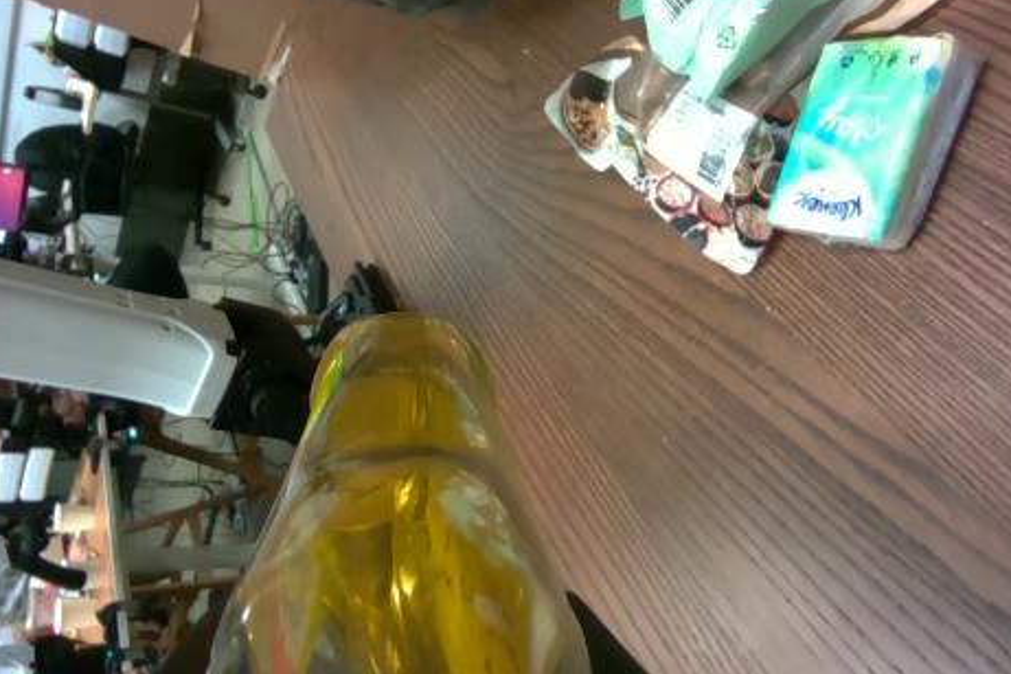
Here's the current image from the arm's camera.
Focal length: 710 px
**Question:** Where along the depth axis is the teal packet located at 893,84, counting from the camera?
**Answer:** The camera is separated from the teal packet located at 893,84 by 10.2 inches.

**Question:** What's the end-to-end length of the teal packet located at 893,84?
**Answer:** Based on the photo, the length of the teal packet located at 893,84 is estimated at 3.0 inches.

